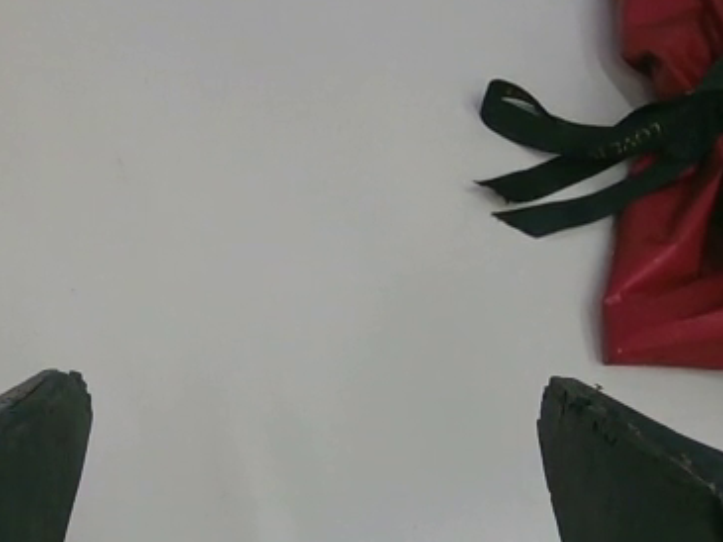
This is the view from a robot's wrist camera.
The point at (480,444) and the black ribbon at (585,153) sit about 228 millimetres from each other.
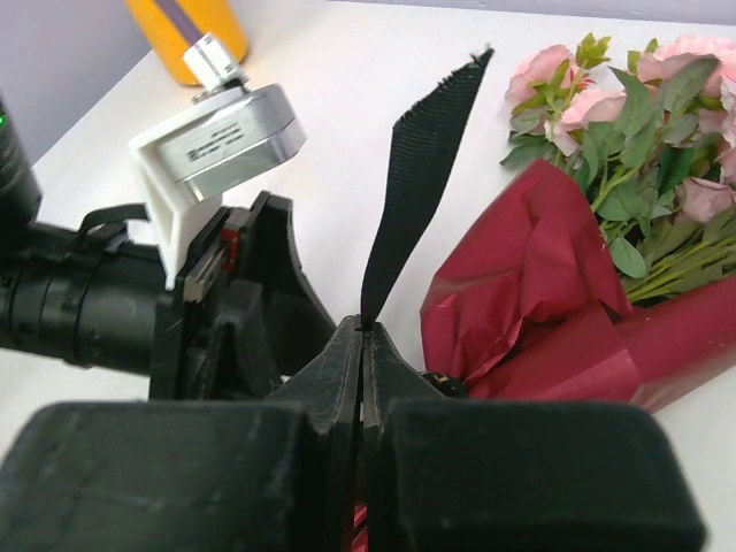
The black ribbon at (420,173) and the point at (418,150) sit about 6 millimetres from each other.
